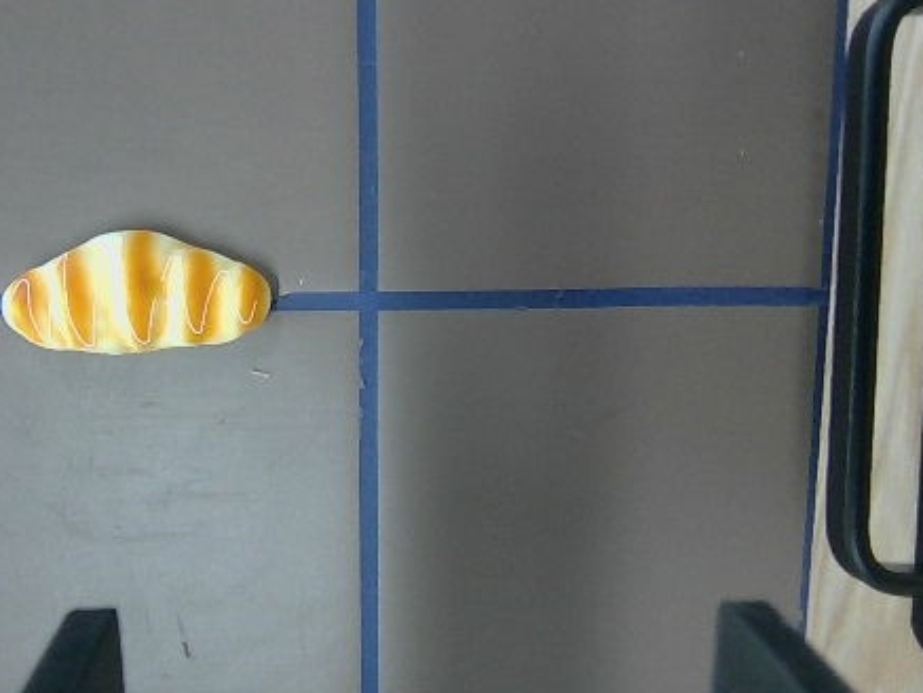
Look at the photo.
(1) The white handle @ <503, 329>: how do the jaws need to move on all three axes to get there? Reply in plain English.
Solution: I'd need a view that shows the white handle, and this one doesn't.
(2) Should the hand be moved left or right to match up with the handle @ <860, 305>? Reply in plain English.
Solution: To reach the handle @ <860, 305>, the hand has to go right.
